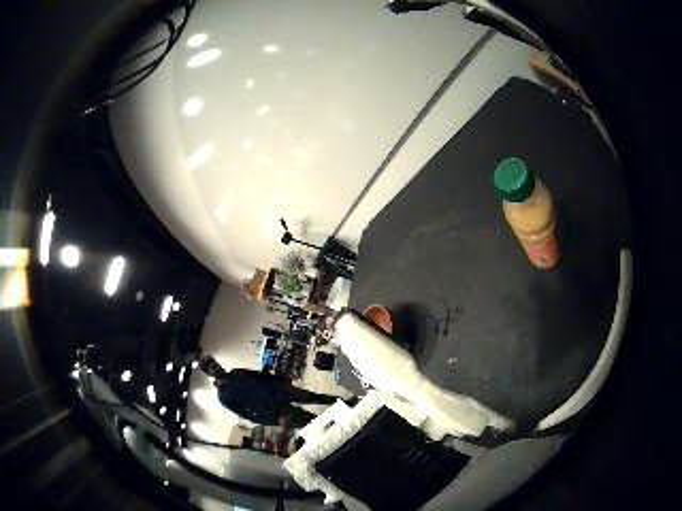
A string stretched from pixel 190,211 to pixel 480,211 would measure 101.9 in.
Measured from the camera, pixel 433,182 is 21.2 in away.
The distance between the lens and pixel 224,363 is 162.1 in.
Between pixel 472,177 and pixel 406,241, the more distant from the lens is pixel 406,241.
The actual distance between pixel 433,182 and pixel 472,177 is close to 7.3 in.
